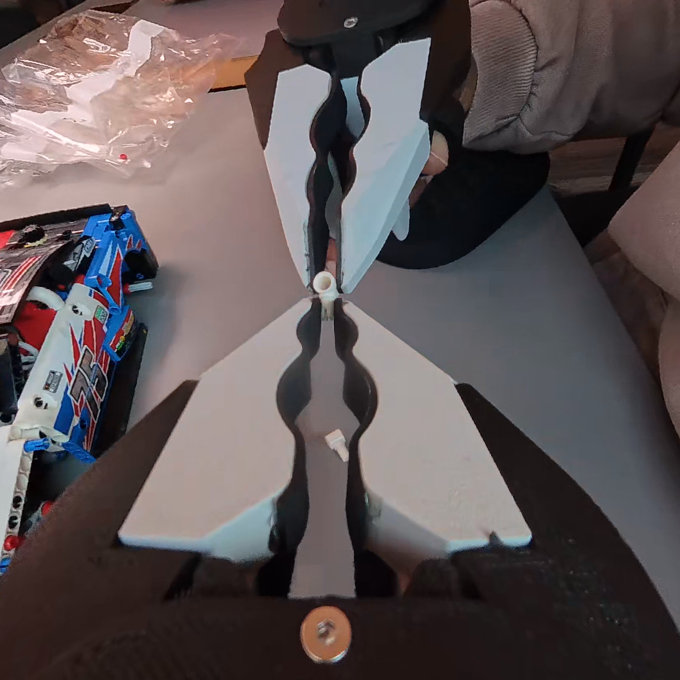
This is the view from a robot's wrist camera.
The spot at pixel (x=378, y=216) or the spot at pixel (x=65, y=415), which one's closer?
spot at pixel (x=378, y=216)
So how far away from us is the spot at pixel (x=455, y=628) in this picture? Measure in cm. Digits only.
5.1
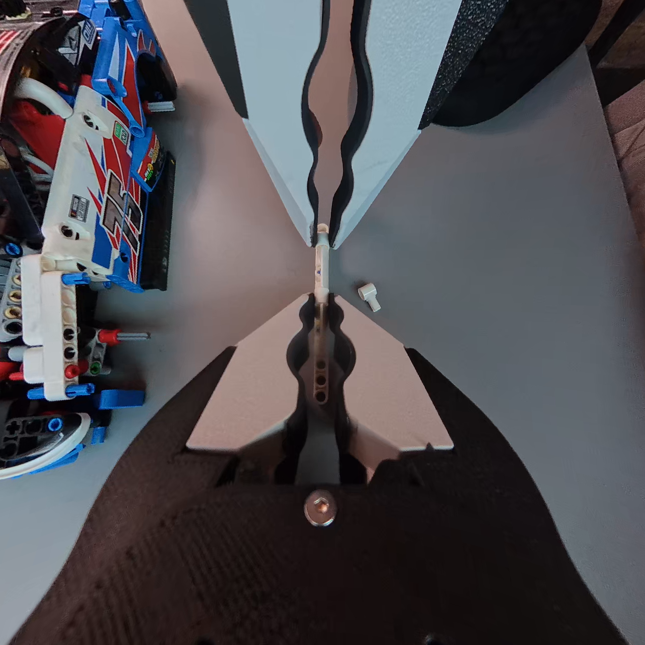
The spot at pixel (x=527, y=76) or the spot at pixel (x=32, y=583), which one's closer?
spot at pixel (x=32, y=583)
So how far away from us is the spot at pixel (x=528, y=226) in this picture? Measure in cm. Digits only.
16.9
